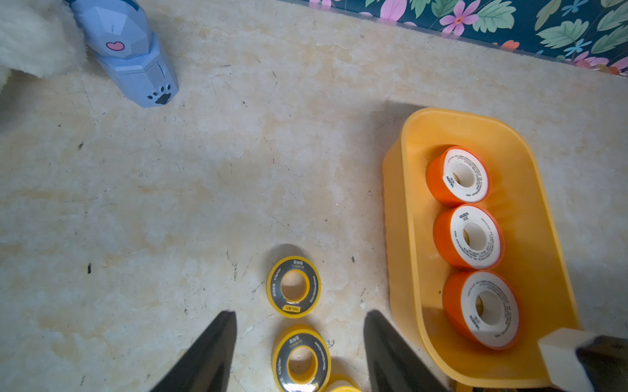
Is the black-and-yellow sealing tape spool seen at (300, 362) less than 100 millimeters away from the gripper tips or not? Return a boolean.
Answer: False
